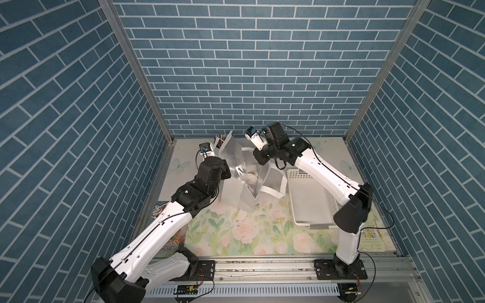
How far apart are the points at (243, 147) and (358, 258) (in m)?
0.595
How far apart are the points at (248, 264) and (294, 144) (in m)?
0.545
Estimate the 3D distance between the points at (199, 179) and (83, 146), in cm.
43.6
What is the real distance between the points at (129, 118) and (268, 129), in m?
0.667
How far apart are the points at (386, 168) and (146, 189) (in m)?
1.240
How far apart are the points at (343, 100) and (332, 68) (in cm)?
22.3
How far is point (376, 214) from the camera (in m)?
0.912
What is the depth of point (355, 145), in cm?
120.7
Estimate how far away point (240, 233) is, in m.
0.850
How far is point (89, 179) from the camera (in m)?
0.641
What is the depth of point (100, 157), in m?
0.697
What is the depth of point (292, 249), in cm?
80.8
